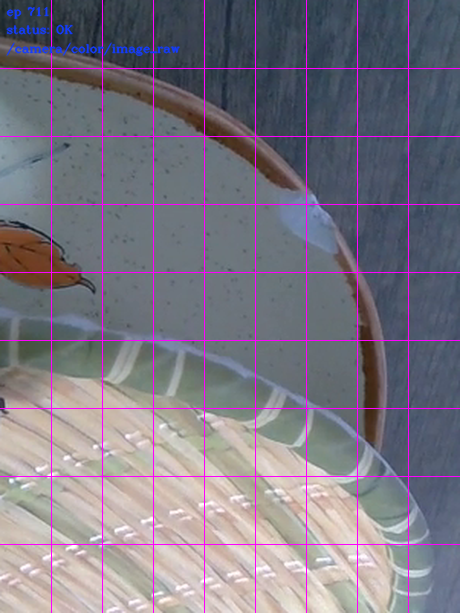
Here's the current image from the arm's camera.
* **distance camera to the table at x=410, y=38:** 13cm
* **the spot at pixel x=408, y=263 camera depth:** 16cm
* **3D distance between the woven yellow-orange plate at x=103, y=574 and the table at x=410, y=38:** 14cm
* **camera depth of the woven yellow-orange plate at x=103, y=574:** 14cm
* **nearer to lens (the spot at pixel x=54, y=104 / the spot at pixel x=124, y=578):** The spot at pixel x=54, y=104
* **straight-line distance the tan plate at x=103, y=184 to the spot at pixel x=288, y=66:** 5cm
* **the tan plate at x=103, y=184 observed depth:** 13cm
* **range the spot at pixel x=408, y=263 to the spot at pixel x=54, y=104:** 9cm
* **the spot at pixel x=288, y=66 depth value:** 13cm
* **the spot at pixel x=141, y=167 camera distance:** 13cm
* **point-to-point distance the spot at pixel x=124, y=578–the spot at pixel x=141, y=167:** 10cm
